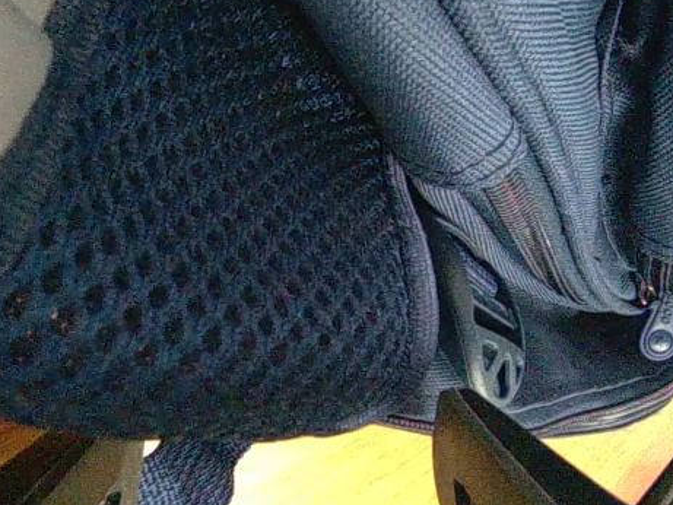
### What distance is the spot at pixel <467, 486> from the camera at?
8.8 centimetres

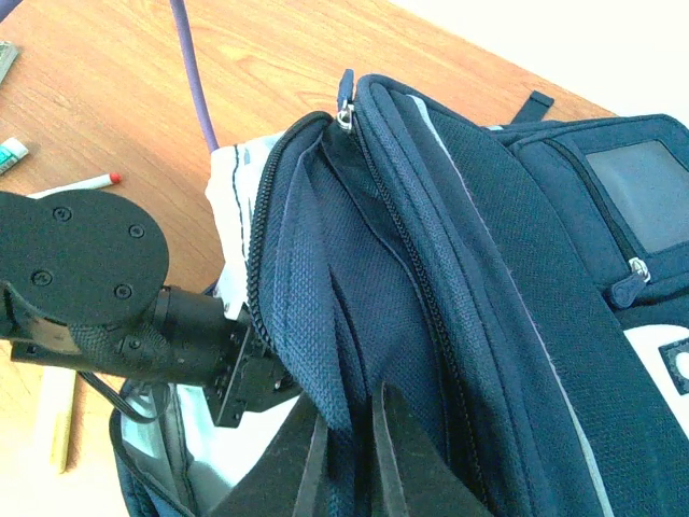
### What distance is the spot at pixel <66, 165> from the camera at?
43.9 centimetres

